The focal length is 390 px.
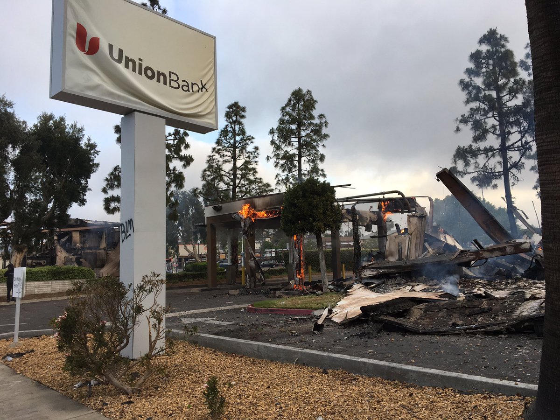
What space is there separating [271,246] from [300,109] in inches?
1471

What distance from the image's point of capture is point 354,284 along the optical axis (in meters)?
14.4

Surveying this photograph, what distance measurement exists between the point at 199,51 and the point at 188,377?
5873 mm

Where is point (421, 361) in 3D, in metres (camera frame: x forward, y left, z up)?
(5.26, -1.89, -2.03)

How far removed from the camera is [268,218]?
21359 mm

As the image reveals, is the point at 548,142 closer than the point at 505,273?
Yes

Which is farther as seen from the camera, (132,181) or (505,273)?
(505,273)

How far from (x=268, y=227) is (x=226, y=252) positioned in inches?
1651

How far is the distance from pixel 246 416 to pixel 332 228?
1373 centimetres

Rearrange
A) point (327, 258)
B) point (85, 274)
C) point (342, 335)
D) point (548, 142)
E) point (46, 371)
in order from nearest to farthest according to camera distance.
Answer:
point (548, 142) < point (46, 371) < point (342, 335) < point (85, 274) < point (327, 258)

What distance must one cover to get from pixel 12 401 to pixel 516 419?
16.9 feet

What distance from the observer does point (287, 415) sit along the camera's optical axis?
3.67 m

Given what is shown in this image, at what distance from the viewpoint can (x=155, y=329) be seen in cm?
579

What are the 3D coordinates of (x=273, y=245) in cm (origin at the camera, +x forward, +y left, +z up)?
(6662, 107, -597)

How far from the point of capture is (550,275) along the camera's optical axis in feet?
9.32

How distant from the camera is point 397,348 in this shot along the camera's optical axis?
6.14 meters

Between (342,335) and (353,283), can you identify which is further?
(353,283)

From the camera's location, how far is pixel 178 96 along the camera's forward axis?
23.6 ft

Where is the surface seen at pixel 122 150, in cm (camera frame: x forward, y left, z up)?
(649, 260, 99)

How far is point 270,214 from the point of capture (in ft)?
68.1

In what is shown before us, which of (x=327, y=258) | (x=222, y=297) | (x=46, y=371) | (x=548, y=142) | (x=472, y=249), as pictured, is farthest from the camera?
(x=327, y=258)

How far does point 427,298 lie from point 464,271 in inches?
250

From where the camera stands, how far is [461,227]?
40438mm
